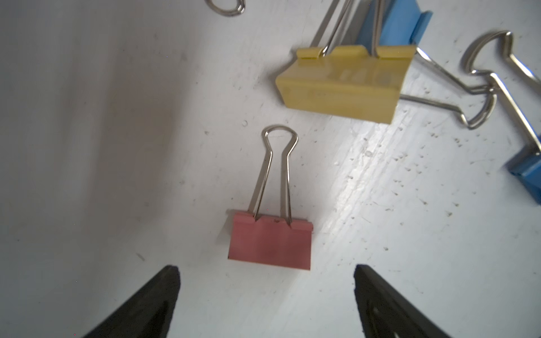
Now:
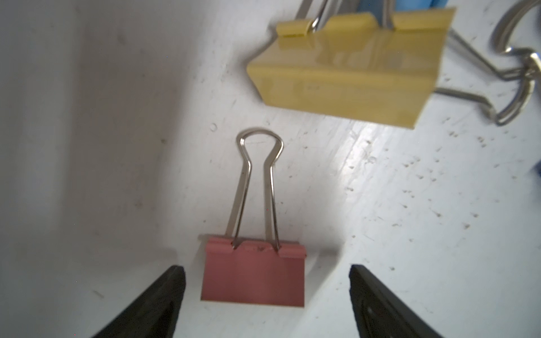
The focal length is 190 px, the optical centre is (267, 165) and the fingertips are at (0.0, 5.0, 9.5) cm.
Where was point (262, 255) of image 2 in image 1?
[277, 226]
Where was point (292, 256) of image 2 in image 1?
[302, 229]
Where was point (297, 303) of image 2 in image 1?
[304, 267]
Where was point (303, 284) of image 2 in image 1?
[310, 251]
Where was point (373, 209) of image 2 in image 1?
[369, 195]
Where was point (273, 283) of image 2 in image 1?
[285, 249]
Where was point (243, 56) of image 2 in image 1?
[270, 71]
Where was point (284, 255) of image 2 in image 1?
[295, 228]
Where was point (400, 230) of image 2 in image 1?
[392, 214]
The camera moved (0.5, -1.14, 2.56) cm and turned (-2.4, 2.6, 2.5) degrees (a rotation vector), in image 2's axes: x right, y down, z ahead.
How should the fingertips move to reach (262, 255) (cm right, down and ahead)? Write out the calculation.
In image 1: (277, 226)
Lens distortion: small
With the camera's turn undone = (277, 226) rotated by (2.4, -2.6, -2.5) degrees = (271, 217)
Parallax in y = 217 - 255 = -38 px
Pixels from centre = 217 - 165 = 52 px
Depth = (focal length · move down - pixels from centre · move ahead) / parallax = (190 · (-1.14) - 52 · 2.56) / (-38) = (-216.6 - 133.12) / (-38) = -349.72 / (-38) = 9.2 cm
Right of the camera ≈ -0.2 cm
Down from the camera ≈ 4.1 cm
Offset = (right, down, depth) - fingertips = (-0.2, 4.1, 9.2) - (0.0, 5.0, 9.5) = (-0.2, -0.9, -0.3) cm
Is that point where the fingertips would close? yes
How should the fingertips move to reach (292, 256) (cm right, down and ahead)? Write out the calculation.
In image 1: (302, 229)
Lens distortion: small
With the camera's turn undone = (302, 229) rotated by (2.4, -2.6, -2.5) degrees = (295, 218)
Parallax in y = 218 - 256 = -38 px
Pixels from centre = 218 - 165 = 53 px
Depth = (focal length · move down - pixels from centre · move ahead) / parallax = (190 · (-1.14) - 53 · 2.56) / (-38) = (-216.6 - 135.68) / (-38) = -352.28 / (-38) = 9.3 cm
Right of the camera ≈ 1.2 cm
Down from the camera ≈ 4.2 cm
Offset = (right, down, depth) - fingertips = (1.2, 4.2, 9.3) - (0.0, 5.0, 9.5) = (1.2, -0.8, -0.2) cm
Is that point where the fingertips would close? yes
